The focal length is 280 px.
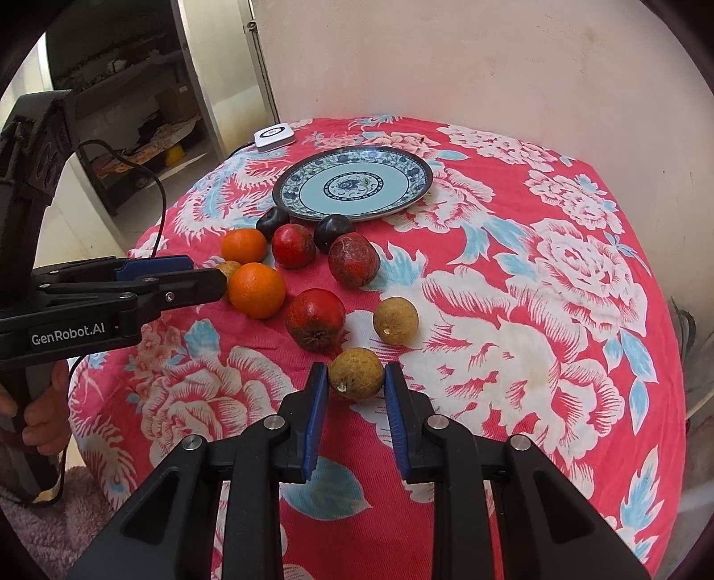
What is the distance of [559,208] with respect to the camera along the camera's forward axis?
0.687 feet

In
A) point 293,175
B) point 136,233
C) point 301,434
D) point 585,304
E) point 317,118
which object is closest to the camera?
point 301,434

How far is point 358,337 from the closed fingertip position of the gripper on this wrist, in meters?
0.028

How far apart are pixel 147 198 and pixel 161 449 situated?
251.6 centimetres

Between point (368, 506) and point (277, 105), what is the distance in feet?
1.875

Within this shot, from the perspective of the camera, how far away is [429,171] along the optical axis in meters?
0.227

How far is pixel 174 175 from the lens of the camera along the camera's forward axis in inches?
73.75

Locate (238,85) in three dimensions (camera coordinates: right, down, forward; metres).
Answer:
(-0.668, -1.212, 1.085)

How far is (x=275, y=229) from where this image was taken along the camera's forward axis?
196 mm

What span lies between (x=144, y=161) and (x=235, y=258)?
289.6 cm

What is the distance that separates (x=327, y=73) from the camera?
0.334 meters

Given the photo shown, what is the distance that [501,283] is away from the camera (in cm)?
16.1

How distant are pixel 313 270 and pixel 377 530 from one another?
6.31 inches

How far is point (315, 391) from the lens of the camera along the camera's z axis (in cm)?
9.7

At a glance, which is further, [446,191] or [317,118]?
[317,118]

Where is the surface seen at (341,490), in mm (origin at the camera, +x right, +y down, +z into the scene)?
(-8, 86, 104)

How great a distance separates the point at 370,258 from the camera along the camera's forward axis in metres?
0.154

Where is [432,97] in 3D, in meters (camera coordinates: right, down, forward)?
(0.113, -0.305, 0.320)

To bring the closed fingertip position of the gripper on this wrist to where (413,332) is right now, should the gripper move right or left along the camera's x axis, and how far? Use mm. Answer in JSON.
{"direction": "right", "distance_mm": 27}

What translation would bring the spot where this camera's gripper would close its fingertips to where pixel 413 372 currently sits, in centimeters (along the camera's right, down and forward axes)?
(2.7, 0.0, 0.7)

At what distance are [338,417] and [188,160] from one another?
2881 millimetres

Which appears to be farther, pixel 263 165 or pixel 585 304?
pixel 263 165

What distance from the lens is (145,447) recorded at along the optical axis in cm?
11.6

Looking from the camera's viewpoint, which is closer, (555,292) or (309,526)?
(309,526)

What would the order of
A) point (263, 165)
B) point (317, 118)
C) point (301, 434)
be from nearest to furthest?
point (301, 434) < point (263, 165) < point (317, 118)

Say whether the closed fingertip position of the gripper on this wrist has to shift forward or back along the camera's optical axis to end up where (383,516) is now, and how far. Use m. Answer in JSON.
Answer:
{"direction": "back", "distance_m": 0.035}

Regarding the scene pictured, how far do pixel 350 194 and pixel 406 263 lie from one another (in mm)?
98
